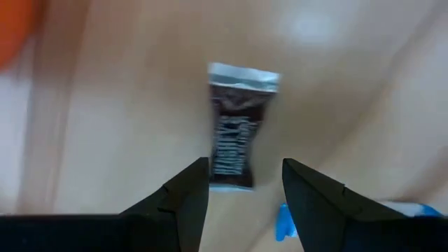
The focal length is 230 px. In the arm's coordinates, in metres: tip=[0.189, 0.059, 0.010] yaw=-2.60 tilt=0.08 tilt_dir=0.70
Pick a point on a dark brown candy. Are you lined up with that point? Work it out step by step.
Dark brown candy: at (236, 133)
Spot straight below the gripper: (246, 160)
Gap right in the image ≈ -0.005 m
Gap up in the image ≈ 0.016 m
Image right, in the arm's axes = (cos(yaw), sin(yaw)) = (cos(-2.60), sin(-2.60)) = (-0.857, -0.516)
Image up, in the arm's axes = (-sin(yaw), cos(yaw)) = (0.516, -0.857)
Move = gap right * image right + gap up * image up = -0.005 * (-0.857, -0.516) + 0.016 * (0.516, -0.857) = (0.013, -0.011) m
New position = tip + move = (0.189, 0.059) + (0.013, -0.011) = (0.202, 0.048) m
Length of the move = sqrt(0.013^2 + (-0.011)^2) = 0.017 m
Lined up (within 0.02 m)? 0.017 < 0.02, so yes
